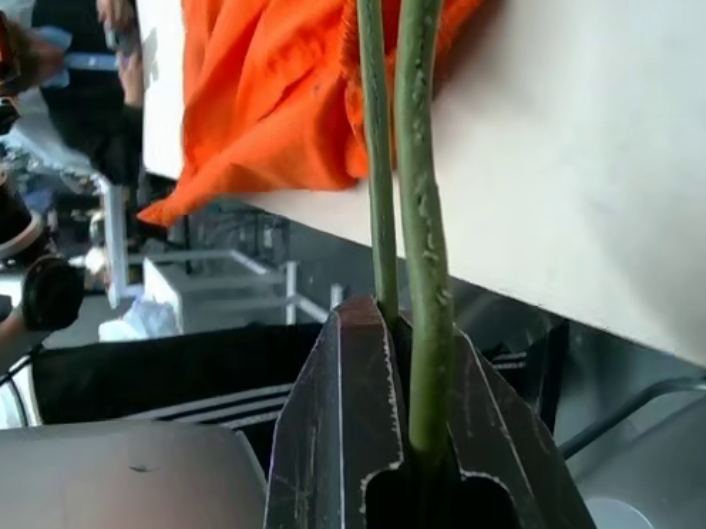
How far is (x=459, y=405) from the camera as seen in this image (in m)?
0.065

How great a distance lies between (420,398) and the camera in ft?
0.204

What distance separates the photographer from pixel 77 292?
0.413m

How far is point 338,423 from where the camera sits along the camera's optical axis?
0.198 feet

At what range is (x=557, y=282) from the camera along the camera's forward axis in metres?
0.148

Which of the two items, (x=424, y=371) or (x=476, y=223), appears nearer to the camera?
(x=424, y=371)

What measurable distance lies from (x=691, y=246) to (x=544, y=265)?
0.040 meters

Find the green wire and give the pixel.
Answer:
(422, 196)

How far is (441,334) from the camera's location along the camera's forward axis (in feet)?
0.206

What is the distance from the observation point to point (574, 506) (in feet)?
0.186

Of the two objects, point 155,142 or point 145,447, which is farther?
point 155,142

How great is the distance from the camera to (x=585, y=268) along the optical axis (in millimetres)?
139

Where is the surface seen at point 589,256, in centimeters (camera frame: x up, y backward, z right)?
(0.2, -13.8, 5.8)

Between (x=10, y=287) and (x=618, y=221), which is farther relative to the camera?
(x=10, y=287)

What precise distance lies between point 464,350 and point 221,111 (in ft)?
0.904

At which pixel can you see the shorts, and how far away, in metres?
[278,71], 0.241 metres

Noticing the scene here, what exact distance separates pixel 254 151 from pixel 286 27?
0.193 feet

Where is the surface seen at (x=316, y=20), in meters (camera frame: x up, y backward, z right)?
(0.089, -0.206, -0.013)

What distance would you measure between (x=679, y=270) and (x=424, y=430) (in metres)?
0.085
